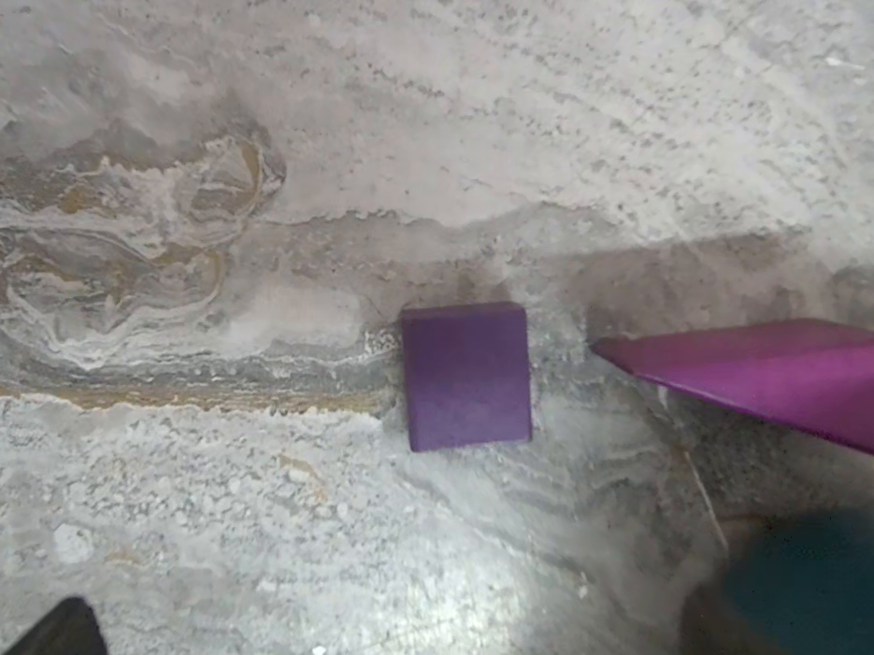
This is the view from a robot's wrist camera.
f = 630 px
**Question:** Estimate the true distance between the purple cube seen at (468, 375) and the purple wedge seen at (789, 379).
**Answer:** around 0.067m

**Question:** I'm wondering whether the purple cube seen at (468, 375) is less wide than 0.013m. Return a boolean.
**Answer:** false

